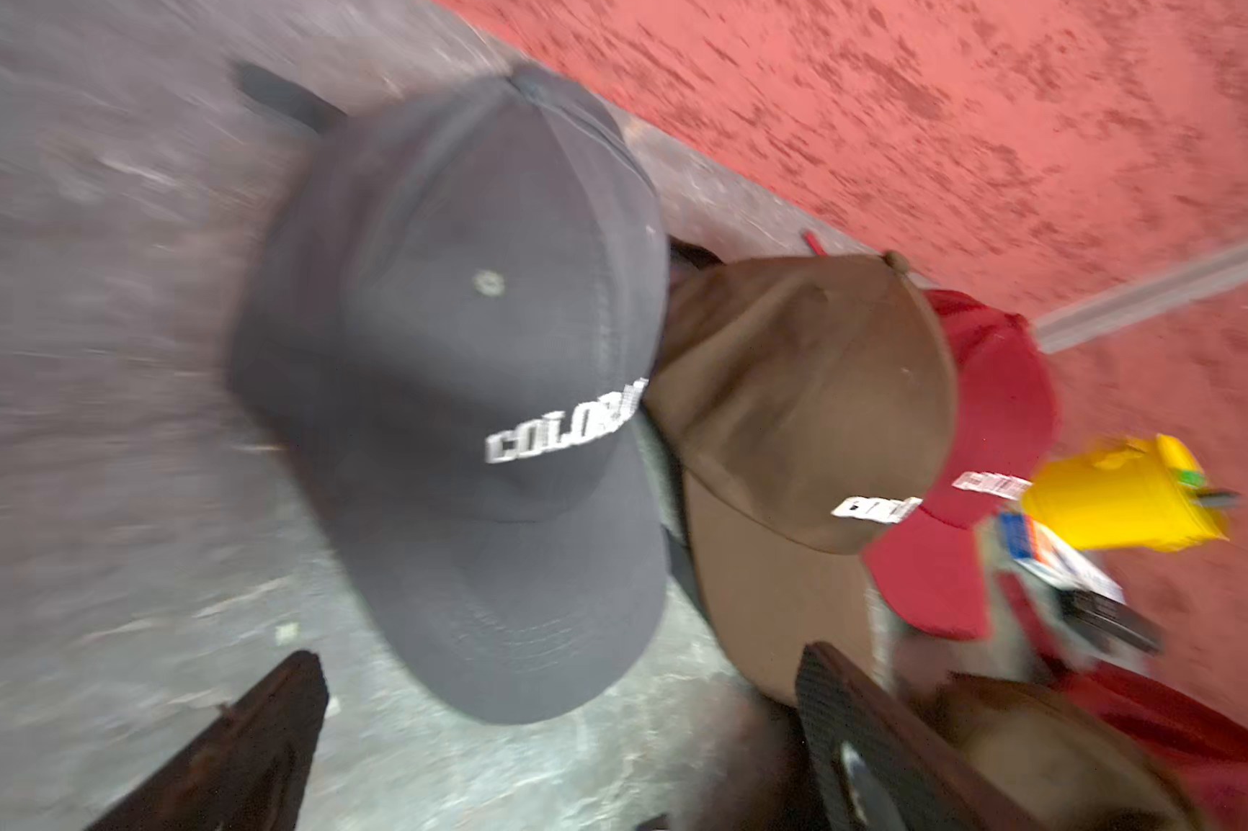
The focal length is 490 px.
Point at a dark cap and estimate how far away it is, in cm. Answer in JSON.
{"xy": [448, 328], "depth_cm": 14.3}
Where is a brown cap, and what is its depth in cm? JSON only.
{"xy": [799, 400], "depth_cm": 22.4}
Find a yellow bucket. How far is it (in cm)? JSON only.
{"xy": [1111, 499], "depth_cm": 48.1}
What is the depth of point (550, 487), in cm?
18.6
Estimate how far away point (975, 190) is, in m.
0.490
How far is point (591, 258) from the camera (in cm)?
15.3
